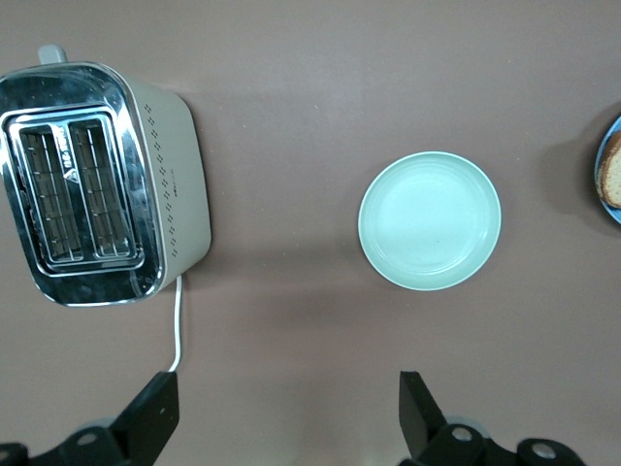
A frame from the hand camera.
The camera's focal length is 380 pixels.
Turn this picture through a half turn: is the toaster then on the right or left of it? right
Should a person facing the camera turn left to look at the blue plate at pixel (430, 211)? yes
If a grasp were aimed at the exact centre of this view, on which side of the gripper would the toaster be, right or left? left
